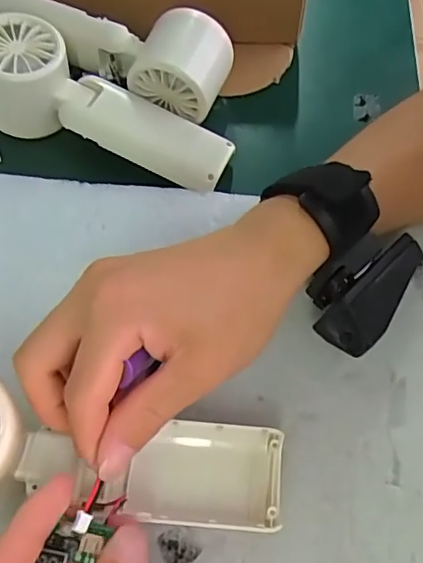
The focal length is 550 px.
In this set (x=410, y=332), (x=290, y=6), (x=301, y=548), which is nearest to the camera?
(x=301, y=548)

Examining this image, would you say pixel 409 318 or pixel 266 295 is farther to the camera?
pixel 409 318

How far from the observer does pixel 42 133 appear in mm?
366

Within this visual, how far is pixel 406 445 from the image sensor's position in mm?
270

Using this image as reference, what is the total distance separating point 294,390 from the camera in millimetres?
285

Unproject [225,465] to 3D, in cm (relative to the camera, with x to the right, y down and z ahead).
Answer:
(0.7, 8.3, 25.2)

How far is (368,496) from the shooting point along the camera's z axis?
0.26m

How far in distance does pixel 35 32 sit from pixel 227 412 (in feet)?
0.83

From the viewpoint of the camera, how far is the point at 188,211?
32.9 cm

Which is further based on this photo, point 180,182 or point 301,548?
point 180,182

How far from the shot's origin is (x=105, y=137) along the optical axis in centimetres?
33.8

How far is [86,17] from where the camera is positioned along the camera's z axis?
0.35 metres

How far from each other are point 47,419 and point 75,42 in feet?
0.82

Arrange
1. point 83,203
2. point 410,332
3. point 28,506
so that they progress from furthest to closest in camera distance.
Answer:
point 83,203
point 410,332
point 28,506

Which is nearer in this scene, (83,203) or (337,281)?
(337,281)

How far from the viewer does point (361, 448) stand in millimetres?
270

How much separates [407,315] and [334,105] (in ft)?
0.58

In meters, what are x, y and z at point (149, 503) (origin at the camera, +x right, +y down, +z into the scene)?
(-0.026, 0.095, 0.244)

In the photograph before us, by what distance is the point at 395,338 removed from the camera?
0.961ft

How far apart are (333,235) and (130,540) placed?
151 mm

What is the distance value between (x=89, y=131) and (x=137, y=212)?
2.31 inches

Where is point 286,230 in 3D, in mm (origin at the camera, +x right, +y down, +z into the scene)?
(34, -23, 248)

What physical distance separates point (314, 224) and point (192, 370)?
87 millimetres
